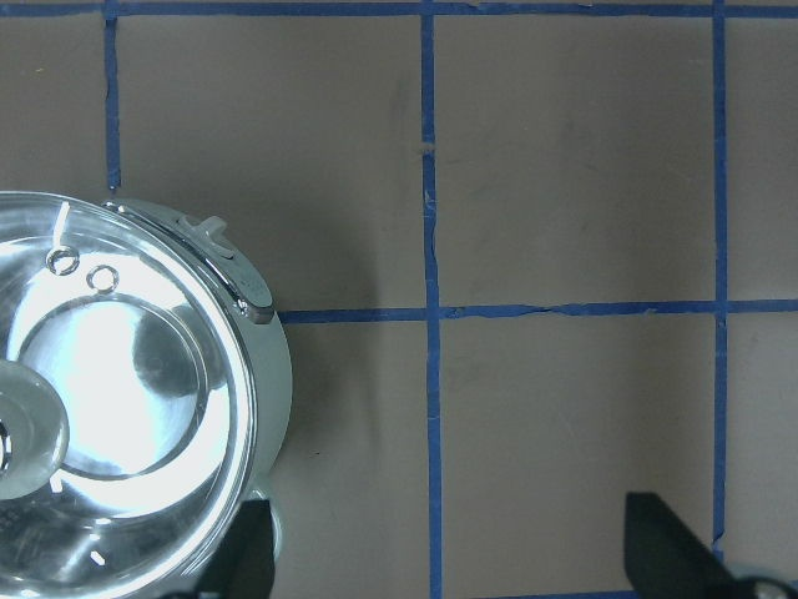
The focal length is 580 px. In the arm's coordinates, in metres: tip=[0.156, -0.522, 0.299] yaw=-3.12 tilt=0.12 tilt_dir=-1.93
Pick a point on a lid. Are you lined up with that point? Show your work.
Lid: at (126, 371)
Where the gripper would land: (402, 380)
Offset right in the picture ≈ -0.197 m
Offset up in the picture ≈ 0.016 m
Picture right, in the arm's axes = (cos(yaw), sin(yaw)) = (cos(-3.12), sin(-3.12)) = (-1.000, -0.022)
Picture up, in the arm's axes = (-sin(yaw), cos(yaw)) = (0.022, -1.000)
Move = offset right * picture right + offset up * picture up = -0.197 * (-1.000, -0.022) + 0.016 * (0.022, -1.000) = (0.197, -0.012) m
Target = tip + move = (0.156, -0.522) + (0.197, -0.012) = (0.353, -0.534) m
Length of the move = sqrt(0.197^2 + (-0.012)^2) = 0.197 m
Lined up (within 0.02 m)? 0.197 >= 0.02, so no
